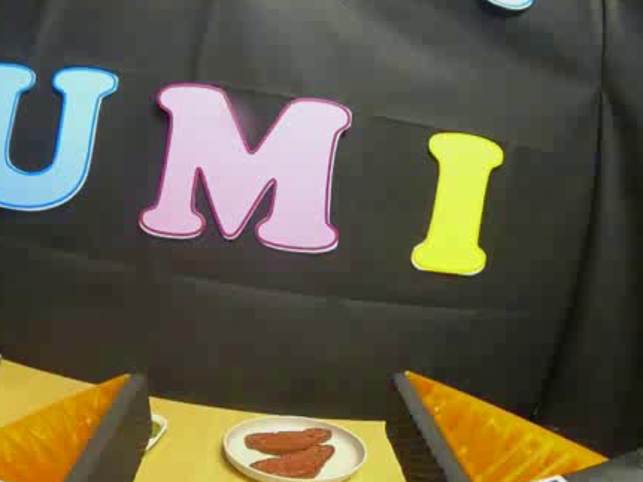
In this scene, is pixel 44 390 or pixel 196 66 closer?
pixel 44 390

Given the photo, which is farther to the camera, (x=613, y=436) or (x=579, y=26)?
(x=579, y=26)

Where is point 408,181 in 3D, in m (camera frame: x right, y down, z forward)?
(0.150, -0.115, 0.825)

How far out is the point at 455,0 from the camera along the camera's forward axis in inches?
32.34

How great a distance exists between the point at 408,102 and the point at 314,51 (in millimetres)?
195

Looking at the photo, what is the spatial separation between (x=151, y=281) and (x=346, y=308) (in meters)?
0.33

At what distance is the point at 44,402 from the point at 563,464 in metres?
0.75

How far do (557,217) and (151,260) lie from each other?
74.5 cm

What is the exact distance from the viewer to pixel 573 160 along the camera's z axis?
2.853 ft

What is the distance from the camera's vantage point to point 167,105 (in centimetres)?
76.2

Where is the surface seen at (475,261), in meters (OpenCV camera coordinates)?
(0.275, 0.048, 0.850)

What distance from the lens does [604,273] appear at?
0.84 meters

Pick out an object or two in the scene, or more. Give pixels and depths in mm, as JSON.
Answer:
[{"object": "white plate", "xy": [294, 479], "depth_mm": 481}]

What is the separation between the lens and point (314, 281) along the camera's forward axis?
81.0 cm

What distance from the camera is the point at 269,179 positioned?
79.1 cm

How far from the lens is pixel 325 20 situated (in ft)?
2.60

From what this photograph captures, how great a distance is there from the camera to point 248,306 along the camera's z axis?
2.617ft

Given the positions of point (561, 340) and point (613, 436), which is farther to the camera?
point (561, 340)
